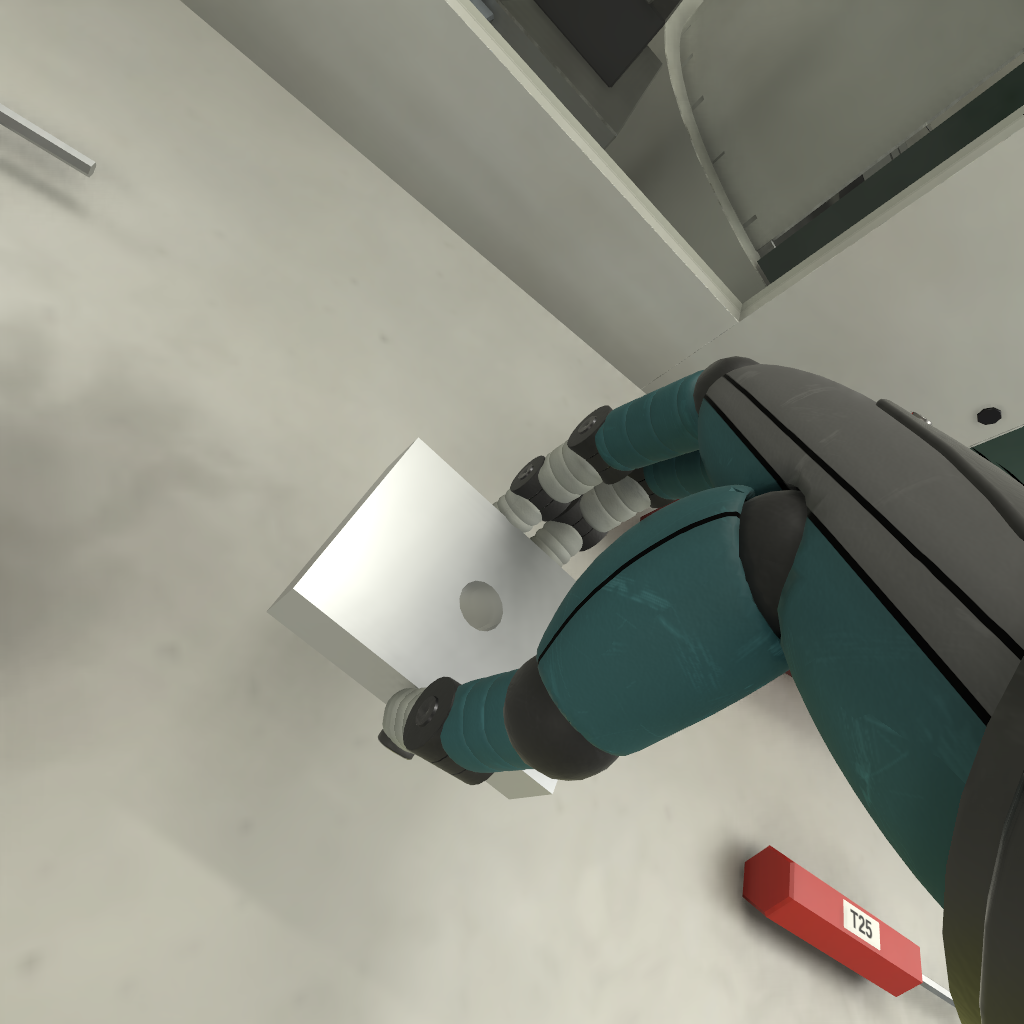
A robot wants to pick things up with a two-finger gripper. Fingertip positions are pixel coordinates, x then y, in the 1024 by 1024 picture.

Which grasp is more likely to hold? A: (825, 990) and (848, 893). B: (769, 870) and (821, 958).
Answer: A

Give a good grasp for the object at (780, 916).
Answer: [[819, 991], [820, 875]]

